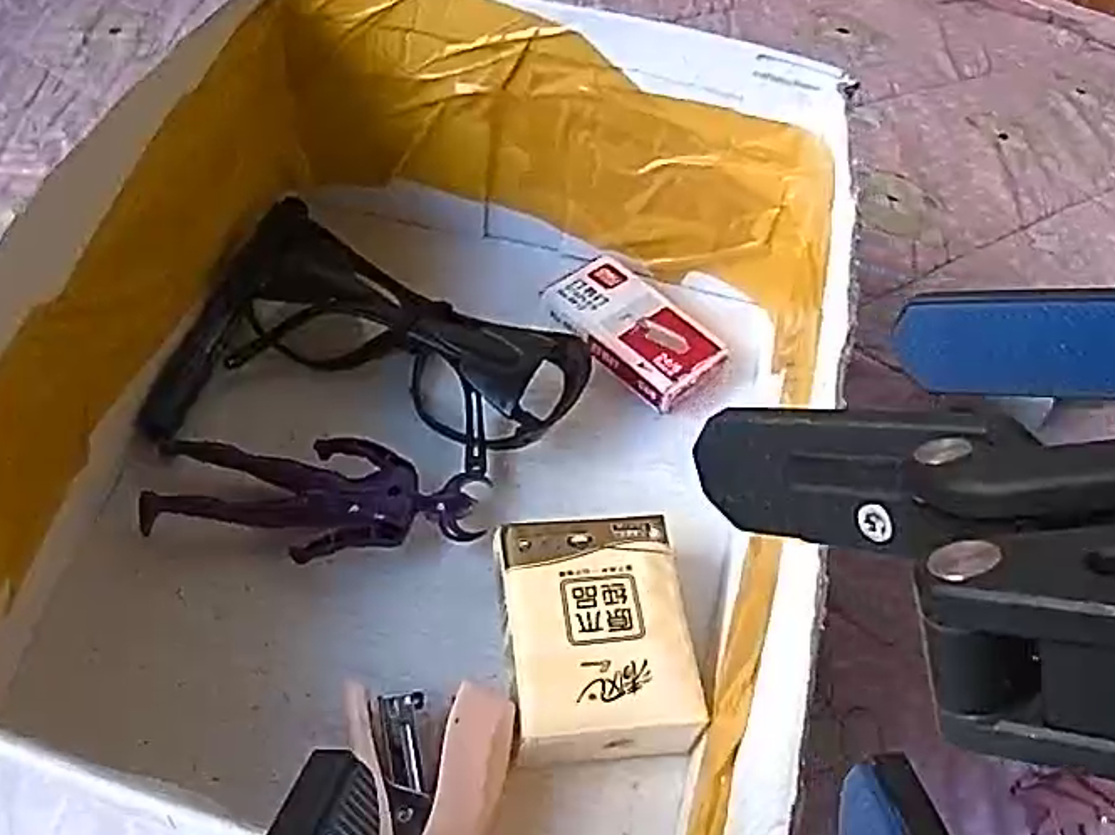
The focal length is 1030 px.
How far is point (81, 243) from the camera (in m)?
0.29
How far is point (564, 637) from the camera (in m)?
0.30
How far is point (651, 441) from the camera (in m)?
0.39
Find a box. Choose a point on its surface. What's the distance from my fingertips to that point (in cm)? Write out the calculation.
Where the fingertips would meet: pixel (604, 774), depth ~ 13.1 cm
Box: pixel (602, 659), depth ~ 30.1 cm
Forward = object depth - fingertip depth = 30.1 - 13.1 = 17.0 cm
Right of the fingertips ~ -0.1 cm
Down from the fingertips ~ 1.0 cm
Distance = sqrt(forward**2 + right**2 + down**2) = sqrt(17.0**2 + (-0.1)**2 + 1.0**2) = 17.0 cm
